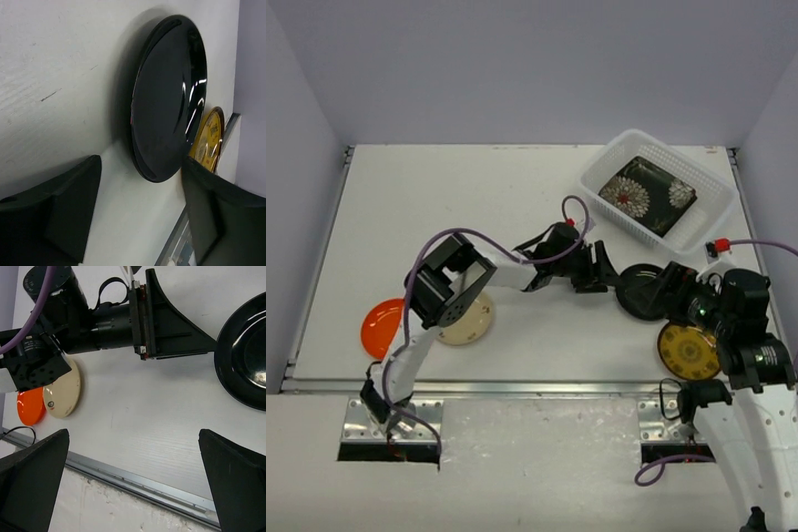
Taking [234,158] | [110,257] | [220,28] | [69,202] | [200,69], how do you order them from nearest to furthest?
[69,202] < [110,257] < [200,69] < [220,28] < [234,158]

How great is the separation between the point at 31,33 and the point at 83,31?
28 millimetres

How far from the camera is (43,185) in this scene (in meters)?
0.09

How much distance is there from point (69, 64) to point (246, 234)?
0.10 m

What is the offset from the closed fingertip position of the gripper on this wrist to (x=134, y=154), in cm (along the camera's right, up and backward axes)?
(-0.3, 0.2, -1.2)

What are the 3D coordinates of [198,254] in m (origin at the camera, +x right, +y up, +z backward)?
(0.029, -0.054, -0.093)

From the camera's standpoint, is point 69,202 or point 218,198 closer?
point 218,198

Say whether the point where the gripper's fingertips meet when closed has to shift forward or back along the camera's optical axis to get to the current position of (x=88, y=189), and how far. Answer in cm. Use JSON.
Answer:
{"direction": "back", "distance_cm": 2.9}

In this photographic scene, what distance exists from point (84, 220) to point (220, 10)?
0.29 meters

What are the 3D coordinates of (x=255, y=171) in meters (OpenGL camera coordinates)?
(0.372, -0.118, -0.630)

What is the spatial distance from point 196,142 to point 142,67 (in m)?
0.18

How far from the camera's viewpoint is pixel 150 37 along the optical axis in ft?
0.47

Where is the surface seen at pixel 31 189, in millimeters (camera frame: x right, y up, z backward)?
(-41, -23, -89)

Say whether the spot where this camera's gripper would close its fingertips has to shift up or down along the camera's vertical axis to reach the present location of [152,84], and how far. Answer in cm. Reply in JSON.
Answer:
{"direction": "up", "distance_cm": 5.6}

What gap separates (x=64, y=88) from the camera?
0.11m

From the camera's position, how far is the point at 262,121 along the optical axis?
1.705 ft

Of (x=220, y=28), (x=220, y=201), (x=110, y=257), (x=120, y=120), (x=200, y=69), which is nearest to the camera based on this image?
(x=220, y=201)

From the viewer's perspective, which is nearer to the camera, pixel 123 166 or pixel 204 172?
pixel 204 172

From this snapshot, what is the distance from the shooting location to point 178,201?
0.30 meters

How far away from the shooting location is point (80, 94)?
0.395ft

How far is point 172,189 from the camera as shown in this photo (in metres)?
0.27

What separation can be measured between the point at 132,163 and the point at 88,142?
0.184ft

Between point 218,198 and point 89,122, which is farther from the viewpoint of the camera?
point 89,122

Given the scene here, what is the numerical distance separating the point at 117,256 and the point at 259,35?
44.7 cm

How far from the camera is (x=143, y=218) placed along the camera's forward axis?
0.722ft

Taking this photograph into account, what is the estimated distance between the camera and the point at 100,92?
5.21 inches

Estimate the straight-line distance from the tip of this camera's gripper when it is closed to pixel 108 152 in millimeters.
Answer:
22
